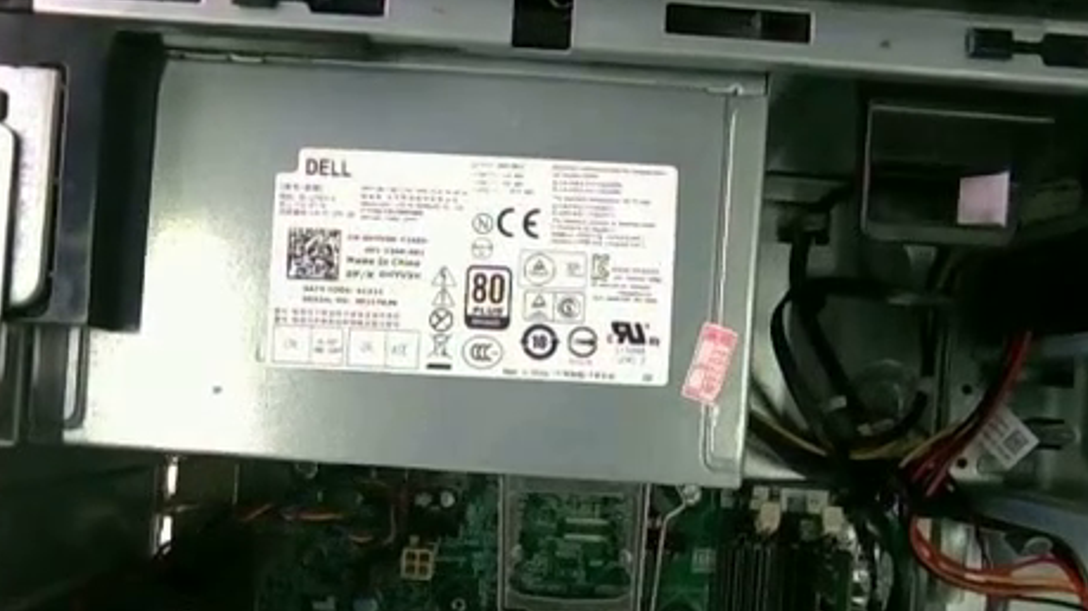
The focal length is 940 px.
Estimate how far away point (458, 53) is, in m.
0.18
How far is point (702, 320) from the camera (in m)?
0.18
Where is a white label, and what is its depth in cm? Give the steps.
Pixel: (404, 273)
Edge pixels: (274, 256), (671, 276)
Size in the image = √((671 − 274)² + (276 − 256)²) = 398 px
True size ≈ 7.7 cm
Distance = focal length × true size ÷ size in the image = 940 × 7.7 ÷ 398 = 18.2 cm
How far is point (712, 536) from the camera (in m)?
0.33
